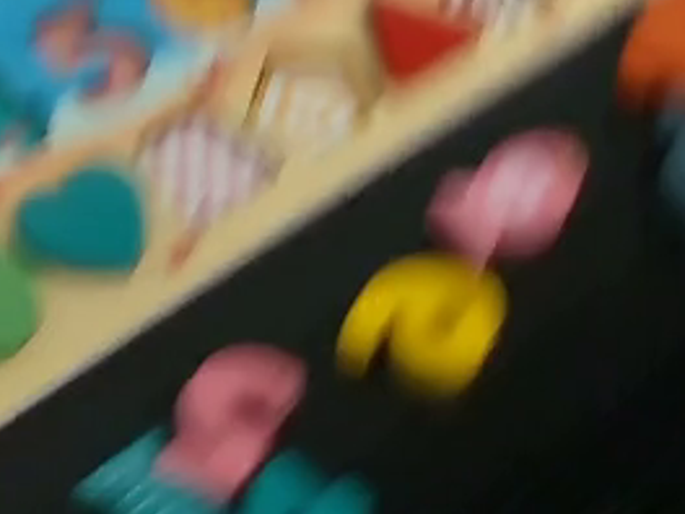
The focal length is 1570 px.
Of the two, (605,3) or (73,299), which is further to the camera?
(605,3)

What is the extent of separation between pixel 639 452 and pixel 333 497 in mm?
78

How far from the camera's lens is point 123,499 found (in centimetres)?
37.8

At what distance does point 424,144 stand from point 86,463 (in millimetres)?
131

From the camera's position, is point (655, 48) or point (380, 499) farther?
point (655, 48)

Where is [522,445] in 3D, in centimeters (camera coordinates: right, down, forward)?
(4.5, 4.7, 39.2)

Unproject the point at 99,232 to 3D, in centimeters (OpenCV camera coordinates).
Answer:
(-6.5, -0.7, 42.1)

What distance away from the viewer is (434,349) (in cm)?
40.0

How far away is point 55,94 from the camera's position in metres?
0.45

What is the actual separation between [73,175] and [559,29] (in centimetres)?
14.7

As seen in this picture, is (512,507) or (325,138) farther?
(325,138)

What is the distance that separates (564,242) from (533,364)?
1.53 inches

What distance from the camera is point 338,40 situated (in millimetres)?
462

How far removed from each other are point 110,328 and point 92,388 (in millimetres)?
18

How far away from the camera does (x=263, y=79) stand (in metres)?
0.45

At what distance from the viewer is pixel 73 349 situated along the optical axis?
404 millimetres

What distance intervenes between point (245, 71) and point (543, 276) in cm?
10.6

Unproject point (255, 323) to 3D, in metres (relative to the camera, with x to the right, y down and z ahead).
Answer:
(-0.023, 0.017, 0.408)

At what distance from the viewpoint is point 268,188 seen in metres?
0.43

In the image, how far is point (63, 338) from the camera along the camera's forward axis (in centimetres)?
40.5

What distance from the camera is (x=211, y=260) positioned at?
41.9 centimetres
